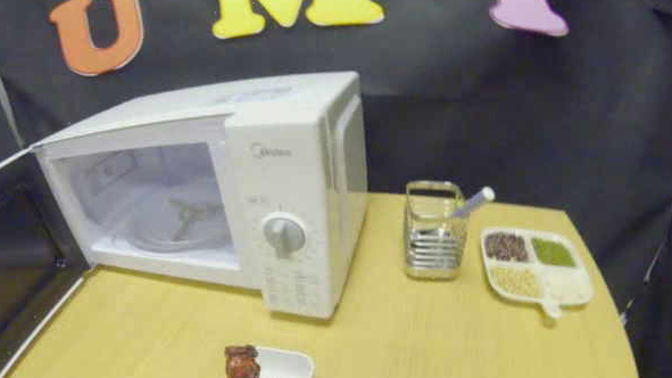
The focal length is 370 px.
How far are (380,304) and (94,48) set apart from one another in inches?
33.61

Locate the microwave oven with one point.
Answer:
[225, 189]

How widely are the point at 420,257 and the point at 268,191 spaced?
0.25 metres

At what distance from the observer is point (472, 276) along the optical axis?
0.47m

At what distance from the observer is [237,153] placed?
300 millimetres

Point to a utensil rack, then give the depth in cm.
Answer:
(436, 229), 48.7 cm

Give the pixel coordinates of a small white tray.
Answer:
(290,377)

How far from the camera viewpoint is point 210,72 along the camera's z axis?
0.71 meters

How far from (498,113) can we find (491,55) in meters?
0.13

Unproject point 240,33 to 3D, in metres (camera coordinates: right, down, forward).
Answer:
(-0.164, -0.370, 0.674)

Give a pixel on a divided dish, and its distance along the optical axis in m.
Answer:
(532, 263), 0.478 m

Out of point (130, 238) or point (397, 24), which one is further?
point (397, 24)

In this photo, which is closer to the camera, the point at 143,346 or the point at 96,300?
the point at 143,346

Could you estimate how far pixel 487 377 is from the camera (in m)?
0.31

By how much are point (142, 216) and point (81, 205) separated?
4.40 inches

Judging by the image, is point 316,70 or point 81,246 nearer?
point 81,246

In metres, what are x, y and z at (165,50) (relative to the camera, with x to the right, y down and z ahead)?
(-0.336, -0.364, 0.689)

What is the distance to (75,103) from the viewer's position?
73.6 centimetres

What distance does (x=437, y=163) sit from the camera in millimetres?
757

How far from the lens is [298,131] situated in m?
0.28

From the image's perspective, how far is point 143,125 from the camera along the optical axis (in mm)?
335
